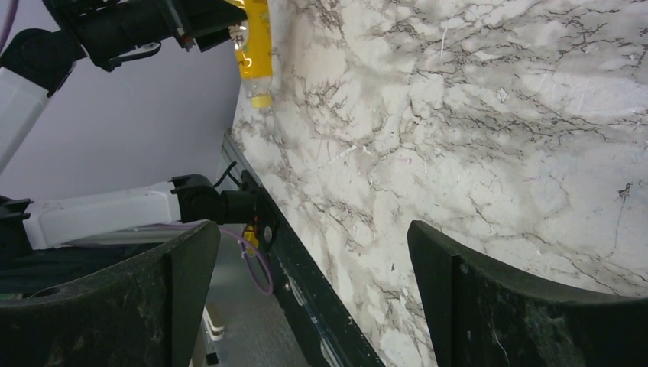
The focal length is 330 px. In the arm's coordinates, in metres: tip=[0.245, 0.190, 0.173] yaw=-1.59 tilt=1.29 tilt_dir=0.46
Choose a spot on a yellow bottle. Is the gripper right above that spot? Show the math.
Yellow bottle: at (251, 32)
Where the gripper would land: (507, 226)
Offset right in the picture ≈ -0.291 m
Offset up in the picture ≈ 0.278 m
Picture right, in the arm's axes = (cos(yaw), sin(yaw)) = (cos(-1.59), sin(-1.59)) = (-0.019, -1.000)
Picture up, in the arm's axes = (-sin(yaw), cos(yaw)) = (1.000, -0.019)
Move = offset right · picture right + offset up · picture up = -0.291 · (-0.019, -1.000) + 0.278 · (1.000, -0.019) = (0.284, 0.286) m
Target = tip + move = (0.245, 0.190) + (0.284, 0.286) = (0.529, 0.476) m
Length of the move = √(0.284² + 0.286²) = 0.403 m
Lined up (within 0.02 m)? 0.403 ≥ 0.02, so no
